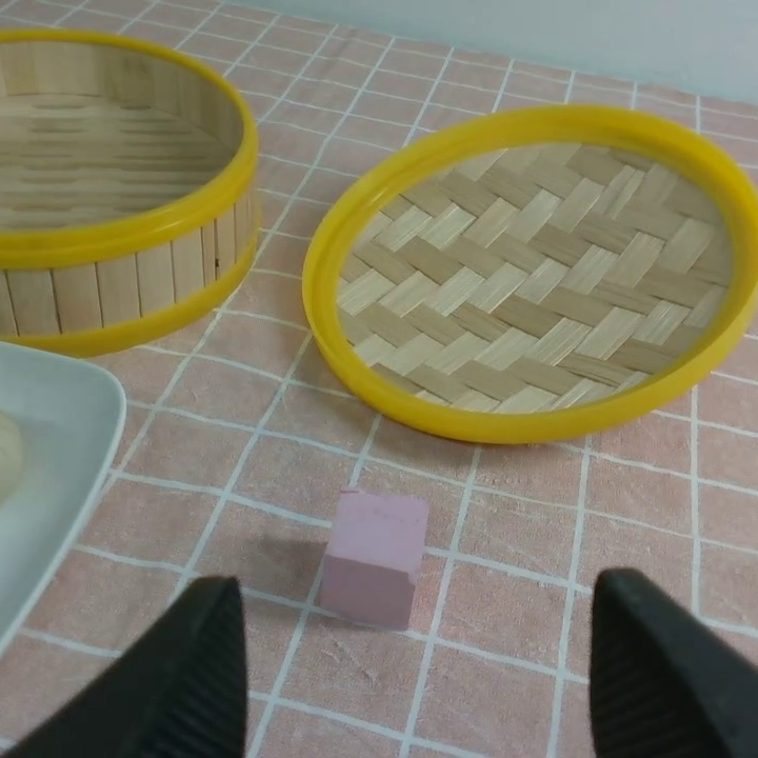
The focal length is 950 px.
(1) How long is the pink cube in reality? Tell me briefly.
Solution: I'd put the pink cube at 1.9 inches.
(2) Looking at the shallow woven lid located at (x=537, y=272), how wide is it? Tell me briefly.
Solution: About 7.6 inches across.
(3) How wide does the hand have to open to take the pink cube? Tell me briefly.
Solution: I'd put it at 1.3 inches.
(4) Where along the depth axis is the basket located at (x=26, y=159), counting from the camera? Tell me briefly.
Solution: Roughly 20.9 inches.
